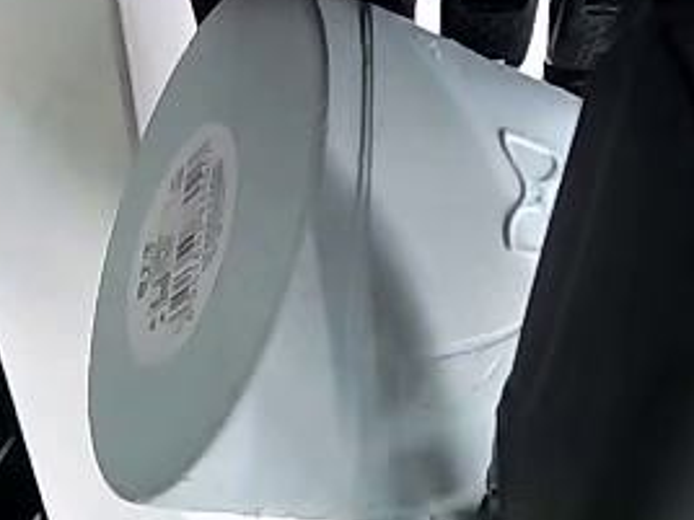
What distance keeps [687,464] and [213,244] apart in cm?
6.2

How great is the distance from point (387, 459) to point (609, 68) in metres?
0.05

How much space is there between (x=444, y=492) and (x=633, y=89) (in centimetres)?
5.9

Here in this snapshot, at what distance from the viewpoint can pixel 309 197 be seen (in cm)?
8.0

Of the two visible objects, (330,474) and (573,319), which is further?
(330,474)

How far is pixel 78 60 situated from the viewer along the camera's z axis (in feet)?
0.51

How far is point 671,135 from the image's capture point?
0.149 ft

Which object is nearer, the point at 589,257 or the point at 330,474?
the point at 589,257

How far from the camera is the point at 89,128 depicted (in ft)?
0.53

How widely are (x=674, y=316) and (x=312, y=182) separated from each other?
0.04 metres

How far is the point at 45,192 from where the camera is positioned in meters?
0.17

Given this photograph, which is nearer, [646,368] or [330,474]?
[646,368]

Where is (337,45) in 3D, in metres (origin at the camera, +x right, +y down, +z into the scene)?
(-0.001, -0.024, 0.084)

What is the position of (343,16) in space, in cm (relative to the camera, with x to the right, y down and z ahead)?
(0.0, -2.8, 8.7)

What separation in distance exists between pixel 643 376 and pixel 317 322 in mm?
39

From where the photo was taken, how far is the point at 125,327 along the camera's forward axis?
4.54 inches

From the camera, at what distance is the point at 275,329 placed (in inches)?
3.21

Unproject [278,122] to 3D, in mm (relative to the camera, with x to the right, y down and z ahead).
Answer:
(-8, -16, 87)

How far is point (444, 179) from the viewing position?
8.6cm

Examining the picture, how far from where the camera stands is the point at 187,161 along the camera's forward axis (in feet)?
0.35

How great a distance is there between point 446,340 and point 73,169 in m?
0.11
